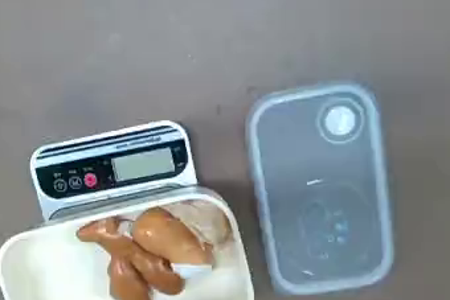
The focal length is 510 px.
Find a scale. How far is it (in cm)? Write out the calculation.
Position in the image: (82, 172)
Opposite edges: (34, 185), (190, 148)
Span in the image = √((190 − 34)² + (185 − 148)²) = 160 px
Real span ≈ 14.7 cm
Depth = focal length × real span / span in the image = 510 × 14.7 / 160 = 46.9 cm
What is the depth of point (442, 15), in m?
0.425
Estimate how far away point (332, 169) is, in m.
0.462
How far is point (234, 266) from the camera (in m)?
0.431
